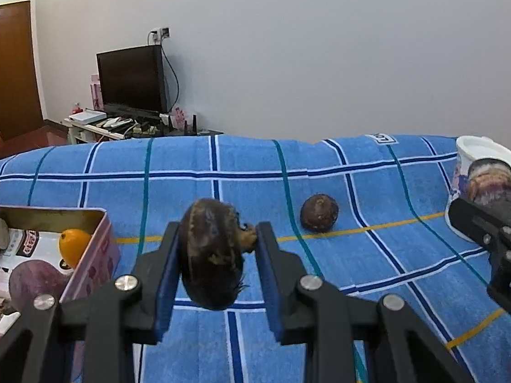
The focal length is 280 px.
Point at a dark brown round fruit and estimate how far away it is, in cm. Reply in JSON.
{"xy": [210, 253], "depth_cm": 9.4}
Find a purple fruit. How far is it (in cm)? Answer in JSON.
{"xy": [32, 282], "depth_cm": 14.6}
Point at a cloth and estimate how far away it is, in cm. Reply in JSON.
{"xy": [363, 259], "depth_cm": 21.9}
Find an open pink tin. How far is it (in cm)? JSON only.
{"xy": [89, 212], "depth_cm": 23.6}
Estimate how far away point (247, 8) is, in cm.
127.5
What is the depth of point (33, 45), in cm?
331.1
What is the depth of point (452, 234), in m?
0.226
